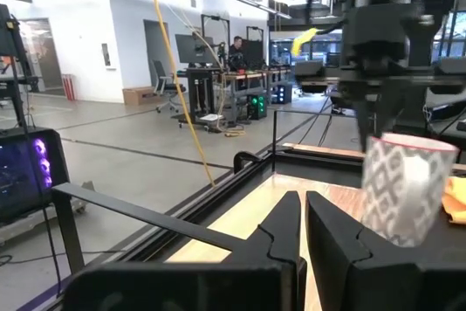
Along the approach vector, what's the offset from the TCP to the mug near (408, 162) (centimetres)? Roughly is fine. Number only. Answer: 14
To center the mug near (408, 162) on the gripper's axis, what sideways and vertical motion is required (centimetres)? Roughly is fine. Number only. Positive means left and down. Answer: (-11, 3)
